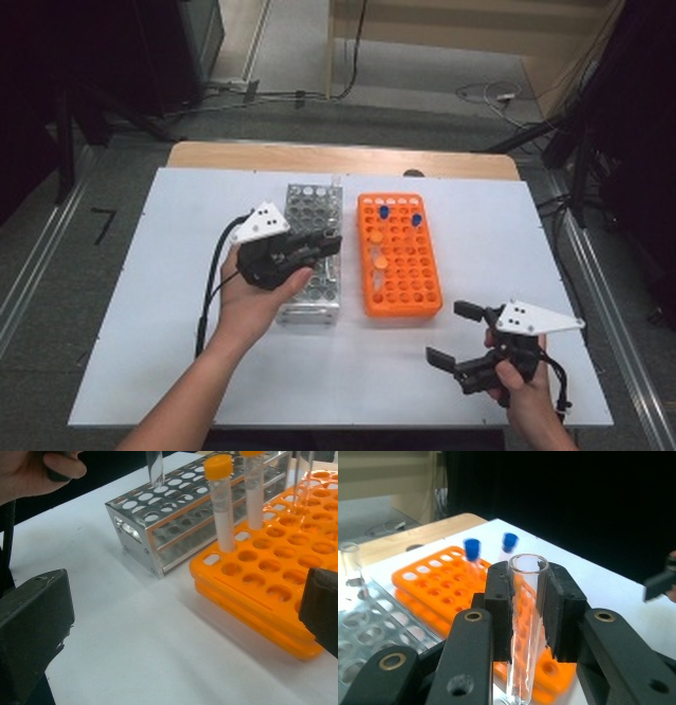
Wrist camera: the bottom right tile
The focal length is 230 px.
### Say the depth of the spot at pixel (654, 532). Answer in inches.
36.1in

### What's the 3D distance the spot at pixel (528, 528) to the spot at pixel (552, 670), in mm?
1134mm

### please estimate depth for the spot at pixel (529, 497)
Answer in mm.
1230mm

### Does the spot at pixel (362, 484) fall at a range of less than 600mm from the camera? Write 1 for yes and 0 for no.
0

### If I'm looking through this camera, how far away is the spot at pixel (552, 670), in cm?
22.6cm

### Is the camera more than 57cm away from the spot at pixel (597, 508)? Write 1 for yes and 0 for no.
1

